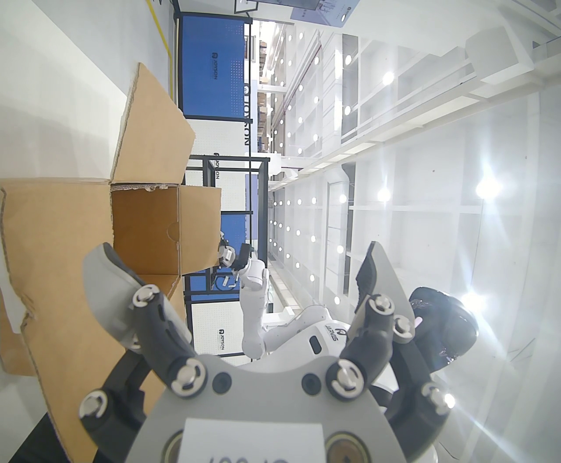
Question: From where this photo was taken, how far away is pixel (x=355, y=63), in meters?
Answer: Around 4.81 meters

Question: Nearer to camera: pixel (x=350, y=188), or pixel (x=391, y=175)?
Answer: Pixel (x=391, y=175)

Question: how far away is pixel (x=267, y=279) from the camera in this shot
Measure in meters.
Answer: Around 0.83 meters

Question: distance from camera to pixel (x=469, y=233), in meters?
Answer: Around 3.37 meters

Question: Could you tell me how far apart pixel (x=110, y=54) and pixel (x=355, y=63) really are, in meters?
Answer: Around 5.50 meters

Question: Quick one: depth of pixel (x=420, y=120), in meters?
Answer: Around 4.02 meters

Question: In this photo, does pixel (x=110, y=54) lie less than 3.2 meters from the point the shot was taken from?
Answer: Yes

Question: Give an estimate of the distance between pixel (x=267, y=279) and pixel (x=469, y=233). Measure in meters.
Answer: Around 4.26 meters

